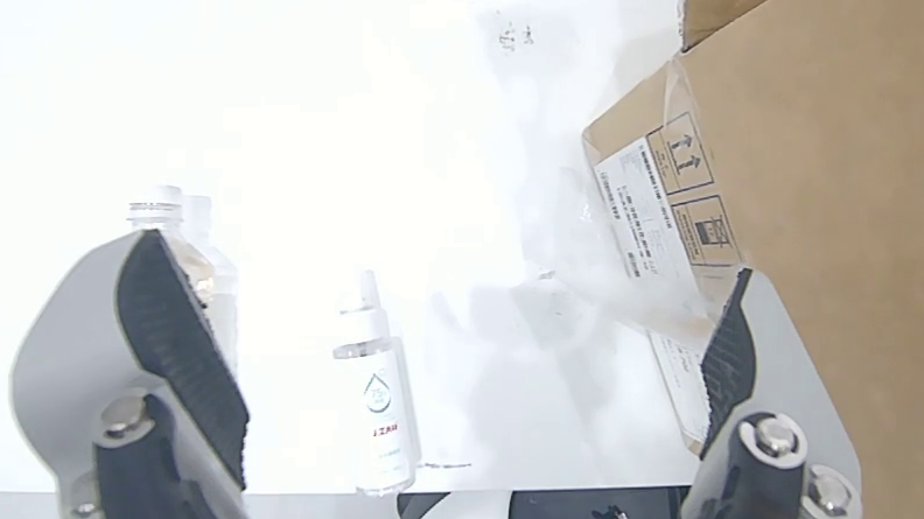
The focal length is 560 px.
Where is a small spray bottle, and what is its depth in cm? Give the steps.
Location: (372, 390)
Endpoints: (351, 295), (391, 494)
Span in the image = √((391 − 351)² + (494 − 295)²) = 203 px
True span ≈ 12.4 cm
Depth = focal length × true span / span in the image = 560 × 12.4 / 203 = 34.2 cm
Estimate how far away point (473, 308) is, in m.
0.39
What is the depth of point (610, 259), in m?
0.39
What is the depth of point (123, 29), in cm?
37.1
